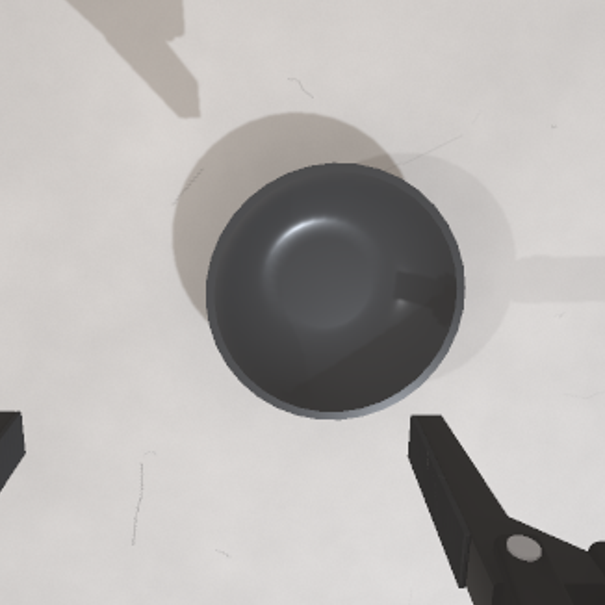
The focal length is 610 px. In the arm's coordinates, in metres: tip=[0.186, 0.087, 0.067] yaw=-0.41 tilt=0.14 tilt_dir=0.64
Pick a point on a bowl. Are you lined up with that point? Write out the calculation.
Bowl: at (334, 292)
Where the gripper would land: (217, 332)
Gap right in the picture ≈ 0.045 m
Gap up in the picture ≈ 0.010 m
Picture right, in the arm's axes = (cos(yaw), sin(yaw)) = (cos(-0.41), sin(-0.41)) = (0.917, -0.399)
Picture up, in the arm's axes = (-sin(yaw), cos(yaw)) = (0.399, 0.917)
Move = gap right × picture right + gap up × picture up = 0.045 × (0.917, -0.399) + 0.010 × (0.399, 0.917) = (0.045, -0.009) m
Target = tip + move = (0.186, 0.087) + (0.045, -0.009) = (0.231, 0.078) m
Length of the move = √(0.045² + (-0.009)²) = 0.046 m
Lined up (within 0.02 m)? 0.046 ≥ 0.02, so no
